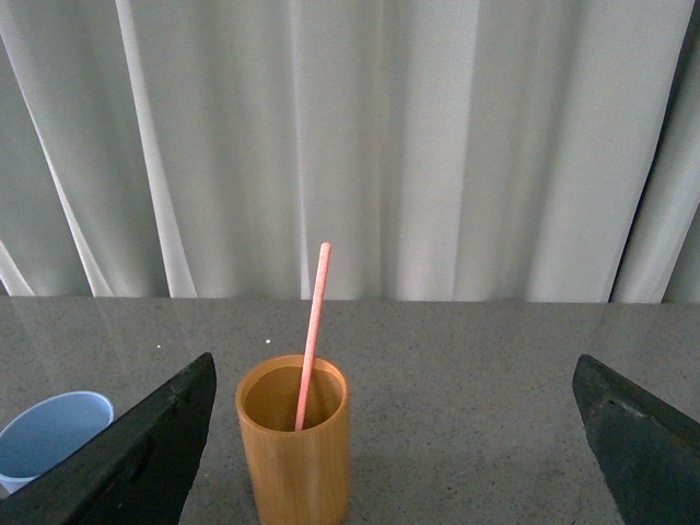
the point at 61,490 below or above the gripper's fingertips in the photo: below
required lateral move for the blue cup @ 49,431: left
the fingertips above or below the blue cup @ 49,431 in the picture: above
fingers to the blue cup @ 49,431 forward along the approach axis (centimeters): 15.2
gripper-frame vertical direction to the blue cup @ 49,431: down
